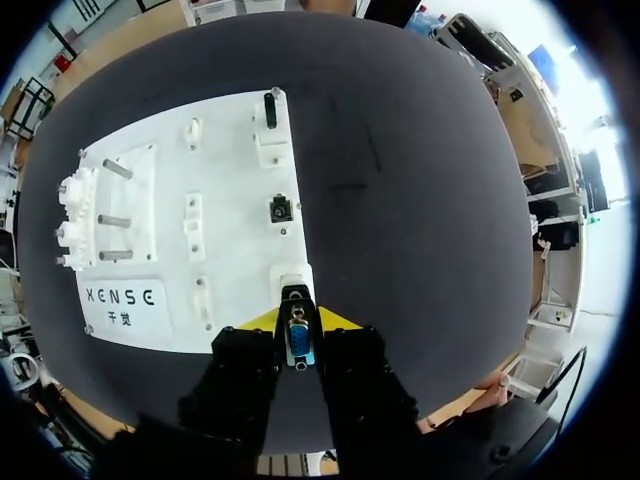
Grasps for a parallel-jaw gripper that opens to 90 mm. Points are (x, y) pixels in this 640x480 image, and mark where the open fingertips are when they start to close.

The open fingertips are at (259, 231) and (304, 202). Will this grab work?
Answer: Yes

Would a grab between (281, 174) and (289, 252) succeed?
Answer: Yes

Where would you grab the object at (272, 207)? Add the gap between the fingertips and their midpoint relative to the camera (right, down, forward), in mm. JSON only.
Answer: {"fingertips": [[257, 213], [304, 211]], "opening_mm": 38, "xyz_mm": [-22, -17, 171]}

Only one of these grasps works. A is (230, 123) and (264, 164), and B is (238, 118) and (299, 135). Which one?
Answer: B

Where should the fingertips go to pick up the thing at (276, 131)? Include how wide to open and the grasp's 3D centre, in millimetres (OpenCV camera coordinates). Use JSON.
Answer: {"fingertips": [[239, 127], [300, 116]], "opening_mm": 52, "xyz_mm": [-31, -93, 155]}

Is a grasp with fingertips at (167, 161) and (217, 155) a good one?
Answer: No

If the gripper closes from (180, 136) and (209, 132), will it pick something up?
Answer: Yes

